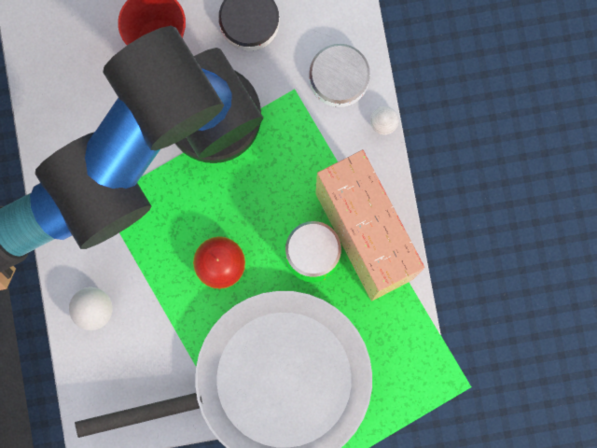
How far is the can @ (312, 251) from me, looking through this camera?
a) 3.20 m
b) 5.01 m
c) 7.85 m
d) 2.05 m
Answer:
d
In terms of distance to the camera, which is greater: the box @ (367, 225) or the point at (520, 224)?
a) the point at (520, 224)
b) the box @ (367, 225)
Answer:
a
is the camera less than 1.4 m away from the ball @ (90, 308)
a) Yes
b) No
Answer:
b
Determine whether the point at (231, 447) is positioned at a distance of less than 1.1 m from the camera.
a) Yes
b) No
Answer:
b
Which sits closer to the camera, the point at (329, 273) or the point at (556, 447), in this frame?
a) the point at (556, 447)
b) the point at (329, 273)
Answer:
b
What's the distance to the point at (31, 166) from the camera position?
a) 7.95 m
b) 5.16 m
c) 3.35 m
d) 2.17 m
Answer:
d
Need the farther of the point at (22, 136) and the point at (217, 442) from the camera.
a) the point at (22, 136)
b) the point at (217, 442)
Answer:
b
